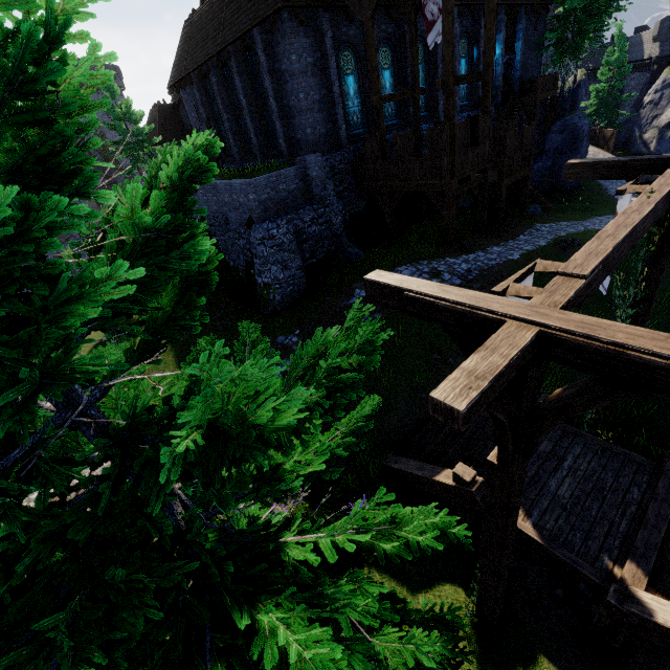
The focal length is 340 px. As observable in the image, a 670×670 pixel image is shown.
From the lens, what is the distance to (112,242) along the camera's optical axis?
2436 mm

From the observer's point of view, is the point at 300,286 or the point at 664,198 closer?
the point at 664,198

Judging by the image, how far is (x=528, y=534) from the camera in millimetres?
6160

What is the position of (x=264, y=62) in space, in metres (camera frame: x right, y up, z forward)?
(-3.53, 13.61, 16.72)

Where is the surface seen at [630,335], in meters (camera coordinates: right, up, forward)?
(1.98, 0.00, 2.25)

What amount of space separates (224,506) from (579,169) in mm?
8237

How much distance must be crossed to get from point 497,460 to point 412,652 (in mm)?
1909

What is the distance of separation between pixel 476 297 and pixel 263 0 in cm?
1995

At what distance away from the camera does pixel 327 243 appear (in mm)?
18062

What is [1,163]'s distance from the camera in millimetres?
2127

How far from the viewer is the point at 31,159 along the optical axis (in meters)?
1.69

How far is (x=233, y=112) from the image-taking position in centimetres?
2130

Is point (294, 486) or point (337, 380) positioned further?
point (294, 486)

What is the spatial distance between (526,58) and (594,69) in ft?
101

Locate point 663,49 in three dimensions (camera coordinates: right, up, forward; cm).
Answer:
(3441, 2991, 3512)

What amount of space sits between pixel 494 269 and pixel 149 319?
1439 cm

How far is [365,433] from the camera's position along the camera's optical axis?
32.4 feet

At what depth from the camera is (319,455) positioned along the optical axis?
14.7 feet

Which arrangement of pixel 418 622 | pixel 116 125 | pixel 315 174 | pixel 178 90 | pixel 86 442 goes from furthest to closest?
pixel 116 125
pixel 178 90
pixel 315 174
pixel 418 622
pixel 86 442

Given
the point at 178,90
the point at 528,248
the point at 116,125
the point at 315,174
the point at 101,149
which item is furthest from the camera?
the point at 101,149

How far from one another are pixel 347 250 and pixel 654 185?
548 inches

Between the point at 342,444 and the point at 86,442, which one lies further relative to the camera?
the point at 342,444

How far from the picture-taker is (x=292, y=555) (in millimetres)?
3297
